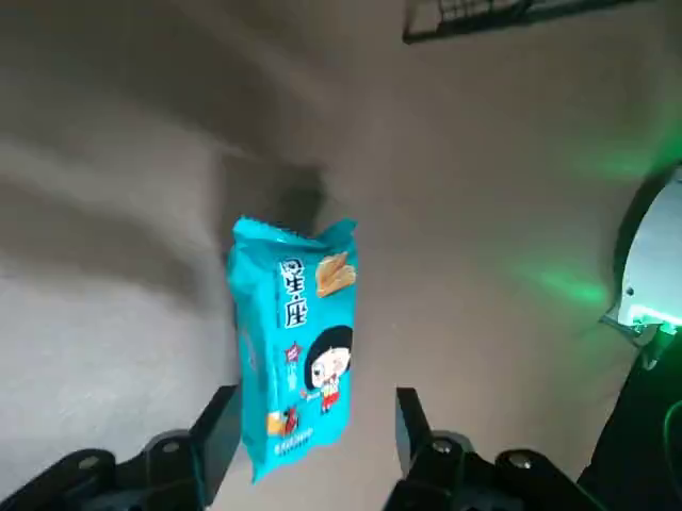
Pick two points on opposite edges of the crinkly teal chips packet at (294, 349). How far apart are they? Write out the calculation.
True size ≈ 4.9 cm
Edges: (239, 349), (351, 350)
Size in the image = √((351 − 239)² + (350 − 349)²) = 112 px
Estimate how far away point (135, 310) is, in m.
0.163
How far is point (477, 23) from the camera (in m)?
0.178
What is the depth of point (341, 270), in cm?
16.9
